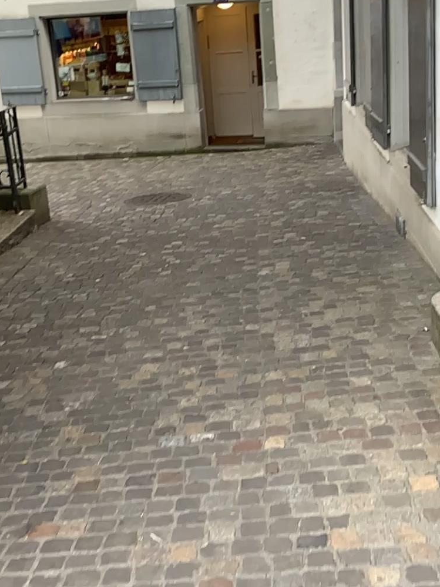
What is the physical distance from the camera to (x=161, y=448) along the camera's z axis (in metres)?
3.60

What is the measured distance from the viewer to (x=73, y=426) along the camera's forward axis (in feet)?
12.8

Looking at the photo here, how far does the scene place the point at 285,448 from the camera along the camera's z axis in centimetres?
347

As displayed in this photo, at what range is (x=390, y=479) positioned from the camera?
124 inches

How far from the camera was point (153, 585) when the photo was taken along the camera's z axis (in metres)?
2.69

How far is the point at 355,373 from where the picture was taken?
13.6ft

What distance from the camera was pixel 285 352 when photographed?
4.54 m

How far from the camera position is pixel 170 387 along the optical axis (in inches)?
167

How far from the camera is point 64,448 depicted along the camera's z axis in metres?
3.69
